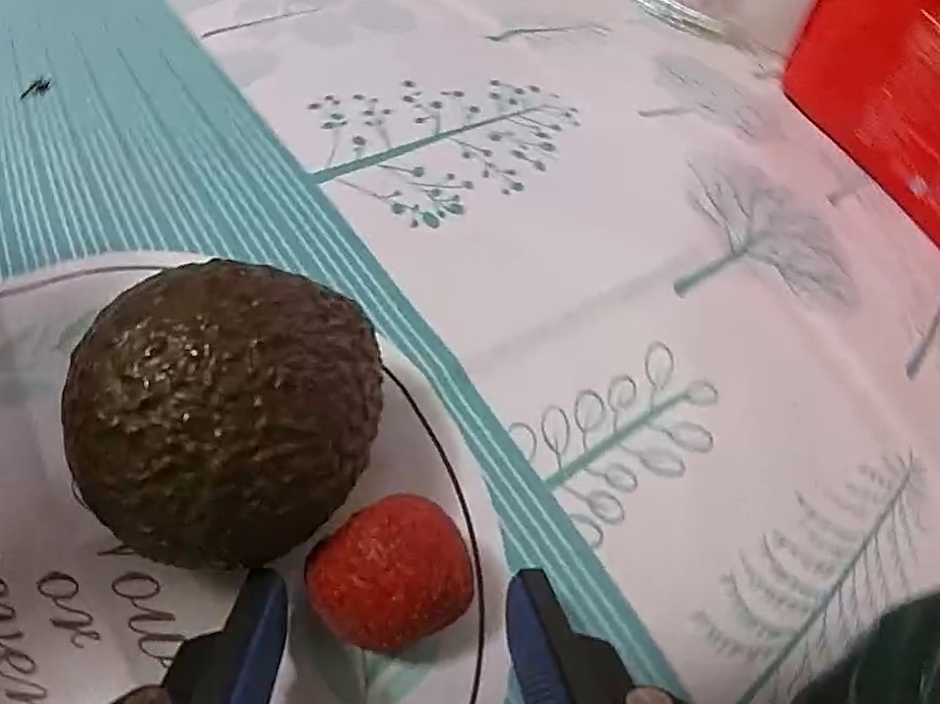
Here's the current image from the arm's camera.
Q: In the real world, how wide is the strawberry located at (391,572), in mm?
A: Something like 32 millimetres.
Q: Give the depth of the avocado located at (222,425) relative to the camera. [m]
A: Roughly 0.096 metres.
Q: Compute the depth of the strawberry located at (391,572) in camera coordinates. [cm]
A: About 11.2 centimetres from the camera.
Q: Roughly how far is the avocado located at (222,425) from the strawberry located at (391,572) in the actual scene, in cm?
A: ~4.1 centimetres
